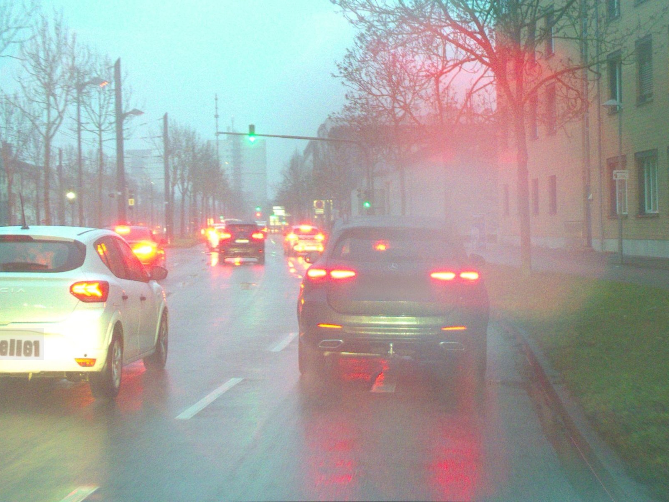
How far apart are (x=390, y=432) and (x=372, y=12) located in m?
18.7

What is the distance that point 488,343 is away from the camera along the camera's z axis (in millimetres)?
13084

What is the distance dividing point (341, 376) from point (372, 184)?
1.78m

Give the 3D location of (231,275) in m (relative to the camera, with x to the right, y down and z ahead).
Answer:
(-0.94, 0.23, 13.02)

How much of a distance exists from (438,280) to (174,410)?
2.97 m

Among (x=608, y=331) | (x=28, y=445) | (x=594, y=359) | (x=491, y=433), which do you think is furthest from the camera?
(x=608, y=331)

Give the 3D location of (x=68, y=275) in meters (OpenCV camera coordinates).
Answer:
(-2.10, 0.19, 11.33)

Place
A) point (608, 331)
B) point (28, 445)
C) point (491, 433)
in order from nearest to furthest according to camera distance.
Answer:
1. point (28, 445)
2. point (491, 433)
3. point (608, 331)

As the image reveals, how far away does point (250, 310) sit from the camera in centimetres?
1317

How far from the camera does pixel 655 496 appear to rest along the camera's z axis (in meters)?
7.68

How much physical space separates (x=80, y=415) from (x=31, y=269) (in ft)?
3.93

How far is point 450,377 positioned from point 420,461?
0.80 metres

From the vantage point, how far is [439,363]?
515 inches

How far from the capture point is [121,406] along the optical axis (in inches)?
449

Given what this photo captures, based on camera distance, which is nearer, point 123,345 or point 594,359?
point 123,345

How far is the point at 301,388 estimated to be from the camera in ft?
42.7

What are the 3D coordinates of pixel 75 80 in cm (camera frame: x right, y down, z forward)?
(-762, -500, 4221)

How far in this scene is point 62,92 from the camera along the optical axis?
1684 inches

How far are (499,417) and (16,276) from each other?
15.0 ft

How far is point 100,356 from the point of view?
11360 mm

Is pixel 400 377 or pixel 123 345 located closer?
pixel 123 345

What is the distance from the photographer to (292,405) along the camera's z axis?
13.0 m

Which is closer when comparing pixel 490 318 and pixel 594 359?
pixel 490 318
